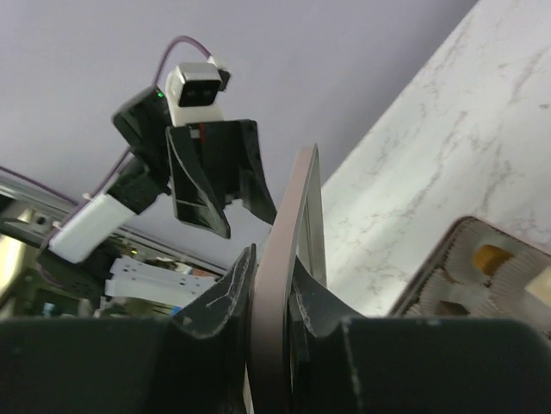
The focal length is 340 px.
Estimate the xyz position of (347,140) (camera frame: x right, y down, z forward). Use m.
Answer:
(0.172, -0.158, 0.787)

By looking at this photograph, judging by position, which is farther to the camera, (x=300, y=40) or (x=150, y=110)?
(x=300, y=40)

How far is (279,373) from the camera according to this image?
0.083 m

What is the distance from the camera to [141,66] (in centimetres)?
69.0

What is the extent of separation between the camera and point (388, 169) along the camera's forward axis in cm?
57.9

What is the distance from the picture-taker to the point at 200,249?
102.2 cm

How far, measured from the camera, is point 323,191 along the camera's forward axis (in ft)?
2.546

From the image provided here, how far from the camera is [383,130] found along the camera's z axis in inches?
25.68

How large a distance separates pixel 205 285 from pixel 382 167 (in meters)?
0.402

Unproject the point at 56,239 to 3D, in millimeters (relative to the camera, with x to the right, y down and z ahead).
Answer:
(-337, 48, 517)

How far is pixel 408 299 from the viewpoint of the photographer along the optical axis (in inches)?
14.30

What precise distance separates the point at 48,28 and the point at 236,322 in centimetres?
80.6

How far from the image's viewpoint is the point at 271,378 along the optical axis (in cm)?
8.3

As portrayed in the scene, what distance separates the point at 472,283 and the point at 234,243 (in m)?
0.757

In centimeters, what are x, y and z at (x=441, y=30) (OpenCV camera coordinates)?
(31.9, -33.8, 63.6)

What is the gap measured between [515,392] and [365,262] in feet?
1.703

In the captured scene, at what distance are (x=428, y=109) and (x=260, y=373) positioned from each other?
1.871 ft

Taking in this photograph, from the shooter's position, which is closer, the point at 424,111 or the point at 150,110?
the point at 150,110

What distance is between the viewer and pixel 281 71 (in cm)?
69.1

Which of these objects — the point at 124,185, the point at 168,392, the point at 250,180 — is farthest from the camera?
the point at 124,185

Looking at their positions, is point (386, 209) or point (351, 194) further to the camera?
point (351, 194)

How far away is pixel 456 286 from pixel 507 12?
418 millimetres

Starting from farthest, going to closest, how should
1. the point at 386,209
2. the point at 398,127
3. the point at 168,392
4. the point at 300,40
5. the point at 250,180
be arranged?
the point at 300,40, the point at 398,127, the point at 386,209, the point at 250,180, the point at 168,392
